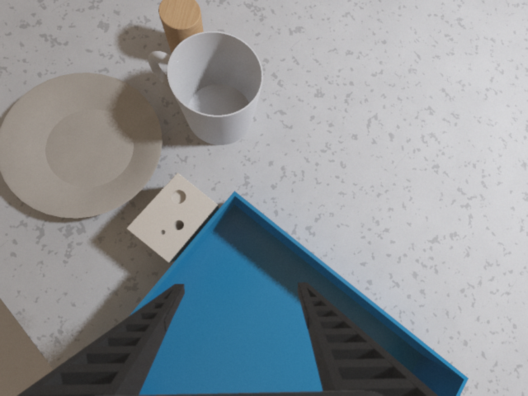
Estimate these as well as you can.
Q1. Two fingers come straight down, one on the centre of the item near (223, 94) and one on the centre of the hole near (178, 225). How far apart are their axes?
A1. About 0.153 m.

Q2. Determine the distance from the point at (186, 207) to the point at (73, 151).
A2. About 0.168 m.

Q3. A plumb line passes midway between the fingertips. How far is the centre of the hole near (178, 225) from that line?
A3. About 0.073 m.

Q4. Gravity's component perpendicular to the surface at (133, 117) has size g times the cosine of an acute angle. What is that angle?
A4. About 26°.

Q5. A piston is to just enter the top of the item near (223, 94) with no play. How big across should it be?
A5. About 0.091 m.

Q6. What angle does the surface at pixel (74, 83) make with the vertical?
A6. About 63°.

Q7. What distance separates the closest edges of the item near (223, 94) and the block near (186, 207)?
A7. About 0.057 m.

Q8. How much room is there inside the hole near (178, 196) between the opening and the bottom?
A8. About 0.007 m.

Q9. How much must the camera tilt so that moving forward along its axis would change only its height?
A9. About 12°.

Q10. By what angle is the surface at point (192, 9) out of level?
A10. About 0°.

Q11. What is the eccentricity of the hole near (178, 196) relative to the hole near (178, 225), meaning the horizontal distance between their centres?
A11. About 0.028 m.

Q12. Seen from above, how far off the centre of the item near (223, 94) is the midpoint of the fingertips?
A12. About 0.194 m.

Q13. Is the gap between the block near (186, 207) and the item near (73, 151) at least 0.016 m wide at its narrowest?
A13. Yes.

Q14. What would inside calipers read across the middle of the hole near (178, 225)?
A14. About 0.010 m.

